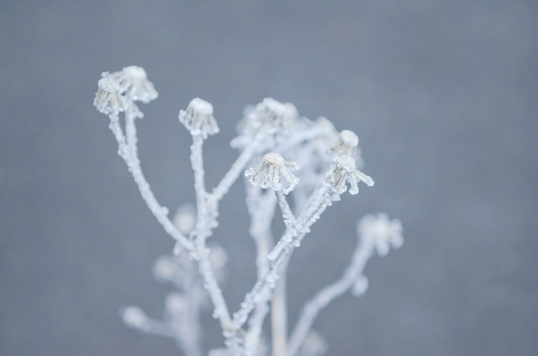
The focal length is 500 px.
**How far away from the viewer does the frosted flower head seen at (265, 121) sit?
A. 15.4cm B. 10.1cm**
B. 10.1cm

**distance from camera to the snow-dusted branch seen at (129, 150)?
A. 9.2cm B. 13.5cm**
A. 9.2cm

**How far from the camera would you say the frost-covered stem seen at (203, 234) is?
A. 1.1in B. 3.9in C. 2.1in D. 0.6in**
B. 3.9in

